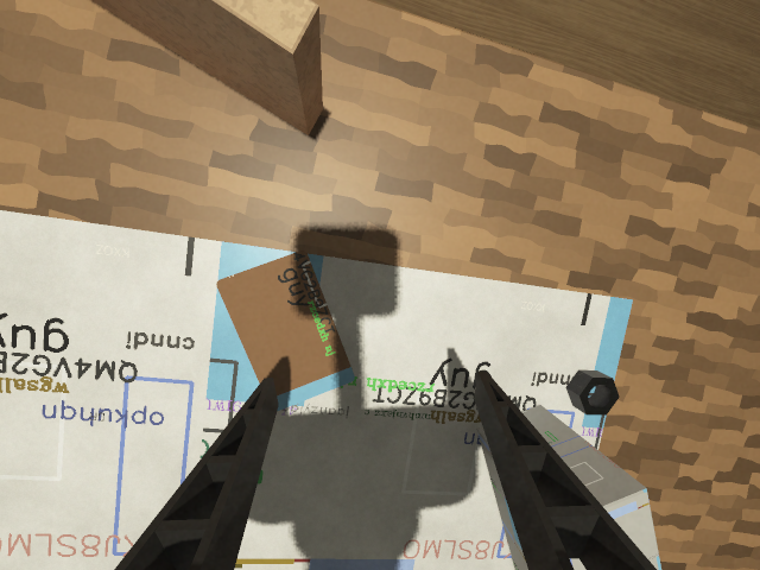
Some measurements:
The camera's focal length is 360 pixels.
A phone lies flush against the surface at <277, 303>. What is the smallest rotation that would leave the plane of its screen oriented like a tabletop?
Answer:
Around 0 deg
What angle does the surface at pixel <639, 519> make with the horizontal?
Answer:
Around 0 deg
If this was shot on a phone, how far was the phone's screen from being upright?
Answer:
Around 79 deg
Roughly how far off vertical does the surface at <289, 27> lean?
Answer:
Around 90 deg
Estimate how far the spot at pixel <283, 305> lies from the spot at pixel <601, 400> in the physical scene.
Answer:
Around 22 cm
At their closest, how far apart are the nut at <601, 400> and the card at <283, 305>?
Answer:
Around 15 cm
